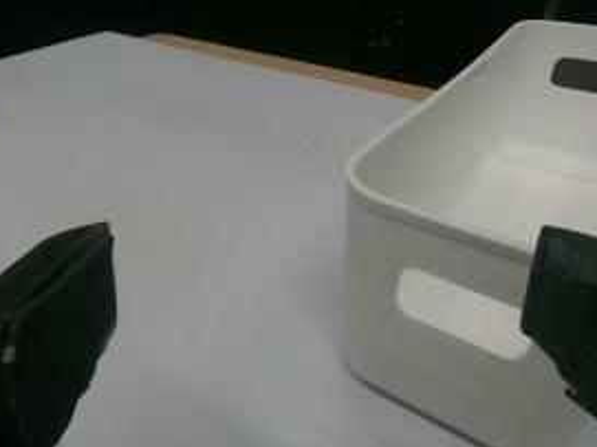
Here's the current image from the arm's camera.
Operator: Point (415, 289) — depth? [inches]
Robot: 9.8 inches
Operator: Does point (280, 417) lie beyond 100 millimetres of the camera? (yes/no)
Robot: yes
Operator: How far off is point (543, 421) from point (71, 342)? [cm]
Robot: 14.7 centimetres
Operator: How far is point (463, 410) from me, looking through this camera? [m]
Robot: 0.174 metres
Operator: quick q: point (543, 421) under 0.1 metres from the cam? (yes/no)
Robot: no
